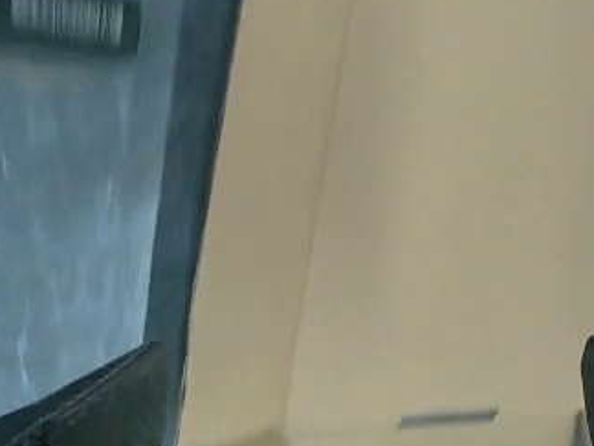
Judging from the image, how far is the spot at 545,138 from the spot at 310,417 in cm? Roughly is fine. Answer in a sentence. The actual distance between the spot at 545,138 and the spot at 310,417 is close to 17cm.
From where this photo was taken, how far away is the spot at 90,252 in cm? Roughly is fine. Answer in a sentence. Along the camera's viewing axis, the spot at 90,252 is 26cm out.
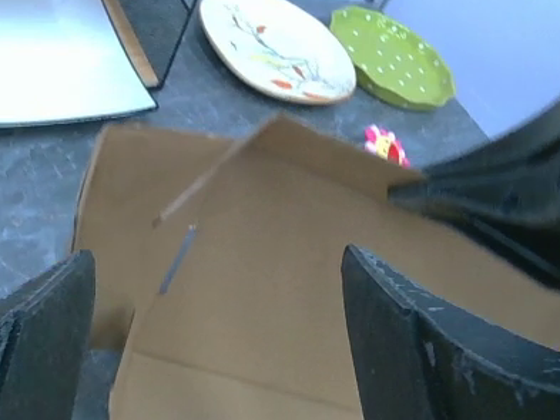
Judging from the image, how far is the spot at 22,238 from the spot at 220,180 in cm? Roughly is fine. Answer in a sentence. The actual distance between the spot at 22,238 and the spot at 220,180 is close to 18cm.
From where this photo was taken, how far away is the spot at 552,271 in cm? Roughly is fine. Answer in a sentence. Along the camera's viewing axis, the spot at 552,271 is 22cm out.
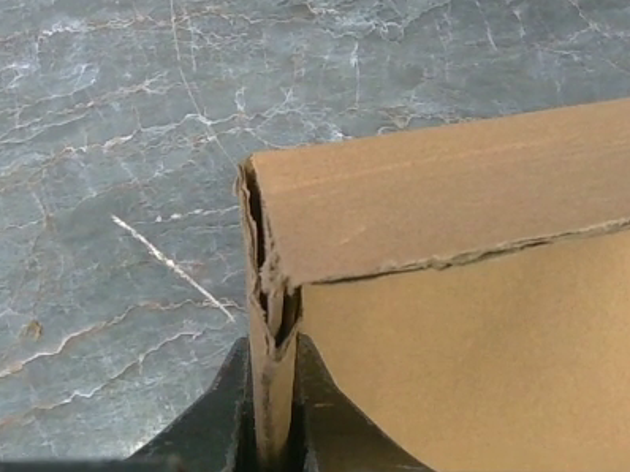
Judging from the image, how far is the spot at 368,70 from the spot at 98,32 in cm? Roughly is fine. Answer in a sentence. The actual distance between the spot at 368,70 and the spot at 98,32 is close to 12cm.
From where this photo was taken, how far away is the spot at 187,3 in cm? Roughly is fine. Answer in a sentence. Along the camera's viewing axis, the spot at 187,3 is 29cm out.
